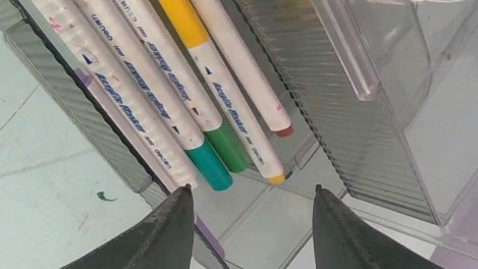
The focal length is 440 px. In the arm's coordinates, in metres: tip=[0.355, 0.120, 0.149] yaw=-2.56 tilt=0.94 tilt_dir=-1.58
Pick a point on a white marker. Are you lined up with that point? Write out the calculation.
White marker: pixel (125, 105)
Where the gripper would land if it went straight down: (160, 162)
Error right in the picture ≈ -0.017 m
Error up in the picture ≈ 0.028 m
Picture right, in the arm's axes = (cos(yaw), sin(yaw)) = (cos(-2.56), sin(-2.56)) = (-0.836, -0.549)
Picture up, in the arm's axes = (-sin(yaw), cos(yaw)) = (0.549, -0.836)
Move = error right × picture right + error up × picture up = -0.017 × (-0.836, -0.549) + 0.028 × (0.549, -0.836) = (0.030, -0.014) m
Target = tip + move = (0.355, 0.120) + (0.030, -0.014) = (0.385, 0.106) m
Length of the move = √(0.030² + (-0.014)²) = 0.033 m
Lined up (within 0.02 m)? 0.033 ≥ 0.02, so no
